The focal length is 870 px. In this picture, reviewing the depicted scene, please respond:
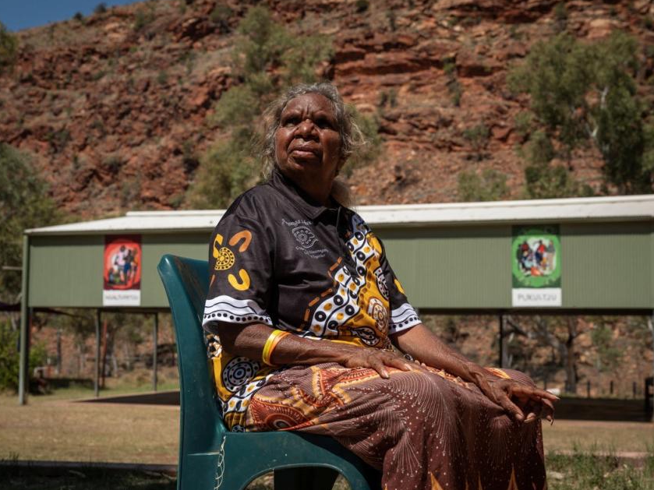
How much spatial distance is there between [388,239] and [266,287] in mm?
14454

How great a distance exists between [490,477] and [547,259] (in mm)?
13720

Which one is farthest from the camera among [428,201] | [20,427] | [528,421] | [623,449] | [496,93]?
[496,93]

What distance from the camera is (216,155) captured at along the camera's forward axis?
120ft

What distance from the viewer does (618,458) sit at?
19.5ft

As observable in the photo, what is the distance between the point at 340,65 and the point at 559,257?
142ft

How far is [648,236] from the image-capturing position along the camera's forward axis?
599 inches

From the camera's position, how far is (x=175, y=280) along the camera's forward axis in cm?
274

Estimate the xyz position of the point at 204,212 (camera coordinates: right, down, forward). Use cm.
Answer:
(-299, -80, 2120)

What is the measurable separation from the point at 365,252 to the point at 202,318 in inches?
22.7

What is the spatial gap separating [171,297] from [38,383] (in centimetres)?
2120

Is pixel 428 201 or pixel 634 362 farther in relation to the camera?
pixel 428 201

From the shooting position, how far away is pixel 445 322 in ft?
123

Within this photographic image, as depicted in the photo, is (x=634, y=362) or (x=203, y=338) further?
(x=634, y=362)

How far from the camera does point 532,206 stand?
18.4m

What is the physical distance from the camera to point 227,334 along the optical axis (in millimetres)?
2476

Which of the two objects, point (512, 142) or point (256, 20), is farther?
point (512, 142)

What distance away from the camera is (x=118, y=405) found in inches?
723

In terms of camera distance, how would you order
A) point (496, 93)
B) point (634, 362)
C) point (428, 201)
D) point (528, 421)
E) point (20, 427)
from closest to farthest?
1. point (528, 421)
2. point (20, 427)
3. point (634, 362)
4. point (428, 201)
5. point (496, 93)

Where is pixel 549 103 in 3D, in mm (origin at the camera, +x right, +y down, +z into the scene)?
(8160, -5194, 31888)

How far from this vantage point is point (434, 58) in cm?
5562

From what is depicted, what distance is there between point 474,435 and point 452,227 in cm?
1431

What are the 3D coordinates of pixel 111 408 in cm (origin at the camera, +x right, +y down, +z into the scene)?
(-429, 325, 1721)
